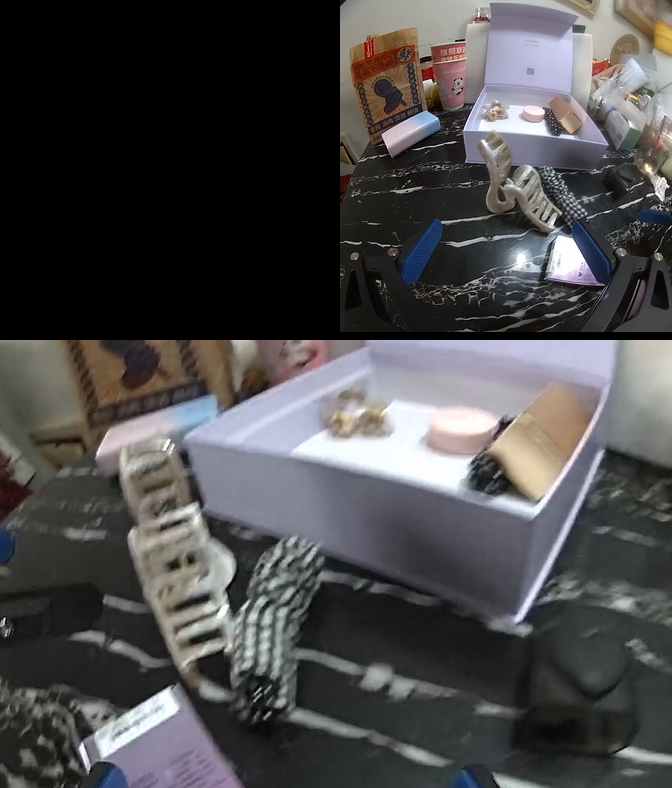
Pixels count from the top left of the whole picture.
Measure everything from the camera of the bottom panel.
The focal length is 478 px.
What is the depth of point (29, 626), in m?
0.128
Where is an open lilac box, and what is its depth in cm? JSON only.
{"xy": [378, 501], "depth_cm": 21.7}
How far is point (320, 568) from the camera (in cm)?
23.4
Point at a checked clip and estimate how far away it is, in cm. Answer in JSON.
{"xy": [273, 618], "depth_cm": 19.6}
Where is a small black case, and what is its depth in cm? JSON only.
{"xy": [578, 680], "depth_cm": 14.1}
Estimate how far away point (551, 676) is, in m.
0.149
